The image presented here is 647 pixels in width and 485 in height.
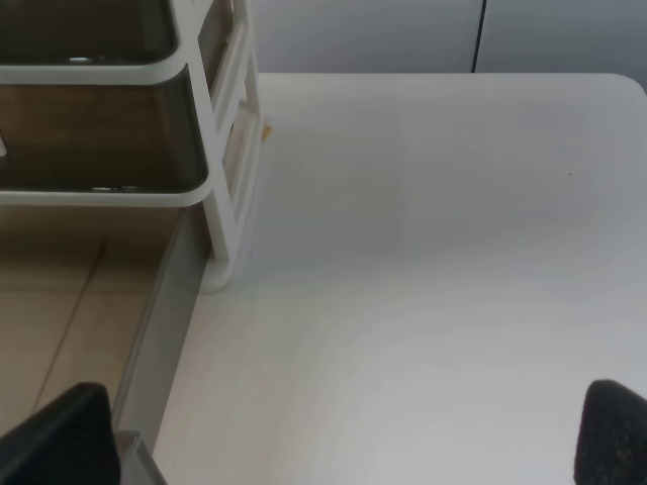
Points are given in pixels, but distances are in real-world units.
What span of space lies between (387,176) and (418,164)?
3.1 centimetres

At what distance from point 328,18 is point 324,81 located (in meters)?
0.099

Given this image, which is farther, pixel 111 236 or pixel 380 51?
pixel 380 51

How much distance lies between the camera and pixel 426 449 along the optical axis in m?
0.370

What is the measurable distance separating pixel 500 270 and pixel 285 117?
0.249 metres

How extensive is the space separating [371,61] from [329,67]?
0.049m

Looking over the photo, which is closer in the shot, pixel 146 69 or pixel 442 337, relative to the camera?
pixel 146 69

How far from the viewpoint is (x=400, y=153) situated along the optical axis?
1.793ft

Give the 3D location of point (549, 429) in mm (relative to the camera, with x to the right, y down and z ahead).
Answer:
(135, 113, 376)

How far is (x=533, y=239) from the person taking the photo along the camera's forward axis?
0.478 m

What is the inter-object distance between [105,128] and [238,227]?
138 mm

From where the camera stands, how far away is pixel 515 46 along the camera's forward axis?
677mm

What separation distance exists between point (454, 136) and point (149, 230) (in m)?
0.279

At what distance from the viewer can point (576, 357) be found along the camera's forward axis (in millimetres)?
410

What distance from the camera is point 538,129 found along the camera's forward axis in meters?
0.564

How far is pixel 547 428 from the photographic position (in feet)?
1.236

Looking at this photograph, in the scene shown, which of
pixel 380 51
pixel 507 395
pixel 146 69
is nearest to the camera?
pixel 146 69

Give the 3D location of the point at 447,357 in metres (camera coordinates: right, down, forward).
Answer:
(0.081, 0.075, 0.411)

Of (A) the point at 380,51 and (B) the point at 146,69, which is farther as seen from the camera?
(A) the point at 380,51

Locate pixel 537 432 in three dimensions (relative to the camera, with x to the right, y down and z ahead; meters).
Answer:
(0.128, 0.114, 0.375)

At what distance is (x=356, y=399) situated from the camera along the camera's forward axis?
15.43 inches

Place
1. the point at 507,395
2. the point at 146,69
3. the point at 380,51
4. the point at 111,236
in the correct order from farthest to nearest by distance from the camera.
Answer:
the point at 380,51, the point at 111,236, the point at 507,395, the point at 146,69

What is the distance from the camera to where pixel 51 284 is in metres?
0.465
